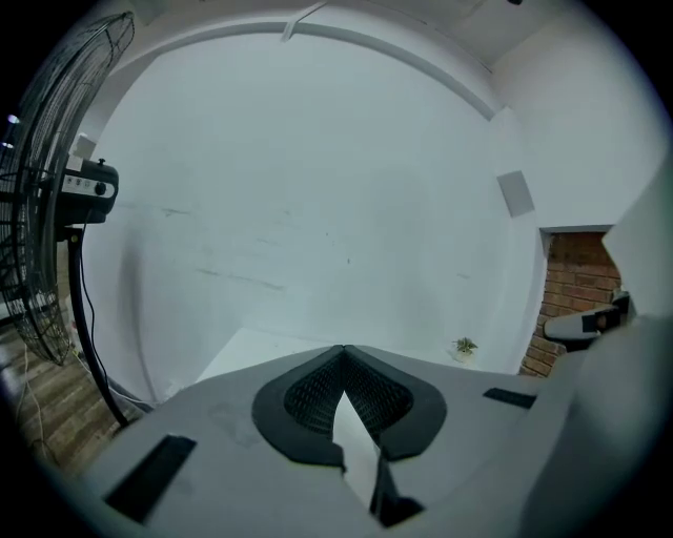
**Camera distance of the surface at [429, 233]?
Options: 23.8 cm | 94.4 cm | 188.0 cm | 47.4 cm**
47.4 cm

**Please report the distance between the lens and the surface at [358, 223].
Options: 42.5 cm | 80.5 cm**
42.5 cm

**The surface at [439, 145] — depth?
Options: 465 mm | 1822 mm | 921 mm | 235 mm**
465 mm

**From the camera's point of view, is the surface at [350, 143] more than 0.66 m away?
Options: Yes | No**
No

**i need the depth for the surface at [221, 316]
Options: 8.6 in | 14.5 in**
14.5 in

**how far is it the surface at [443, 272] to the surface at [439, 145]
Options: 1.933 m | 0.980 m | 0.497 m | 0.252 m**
0.497 m

